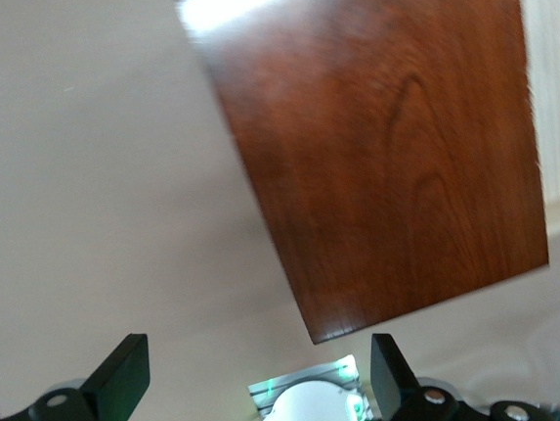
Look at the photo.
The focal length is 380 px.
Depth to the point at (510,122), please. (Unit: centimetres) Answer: I'd estimate 32.4 centimetres.
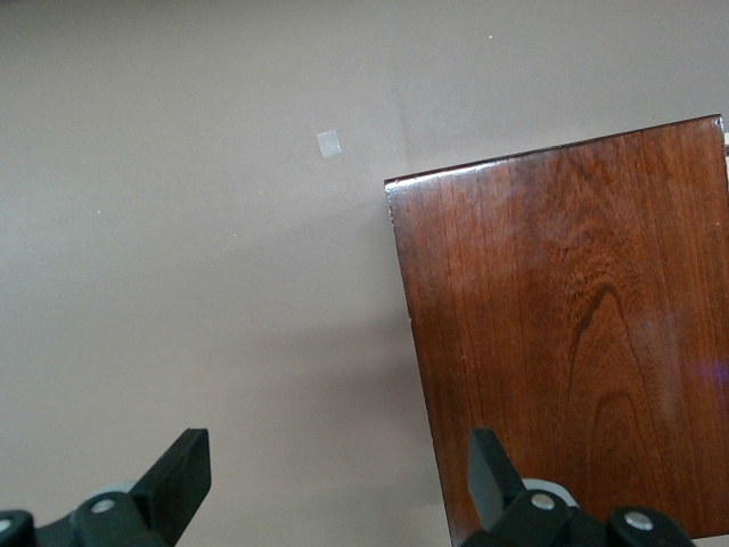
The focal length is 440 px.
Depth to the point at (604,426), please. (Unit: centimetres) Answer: I'd estimate 35.9 centimetres.
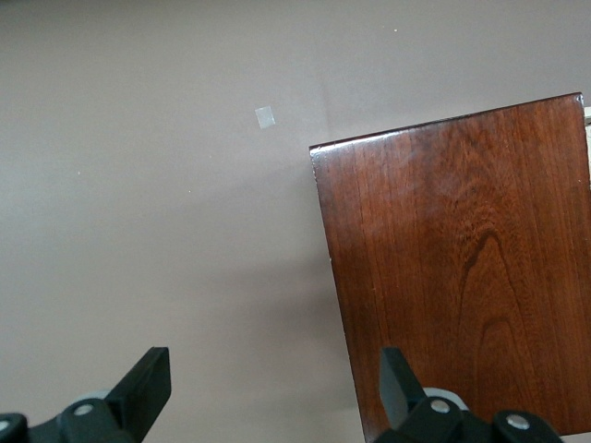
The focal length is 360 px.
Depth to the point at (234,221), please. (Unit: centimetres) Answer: I'd estimate 56.8 centimetres.
